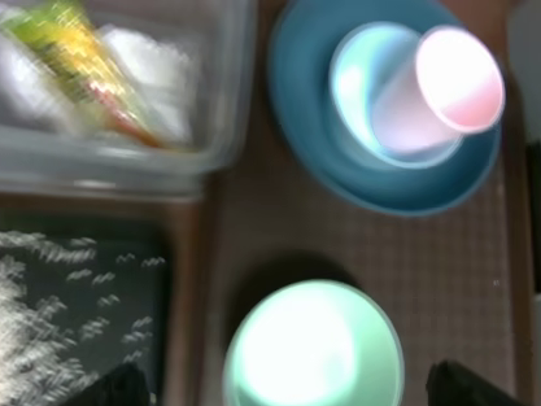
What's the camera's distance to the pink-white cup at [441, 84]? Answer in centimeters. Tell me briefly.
Seen from the camera, the pink-white cup at [441, 84] lies at a depth of 31.5 cm.
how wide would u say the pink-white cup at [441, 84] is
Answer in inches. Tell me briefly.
The pink-white cup at [441, 84] measures 3.6 in across.
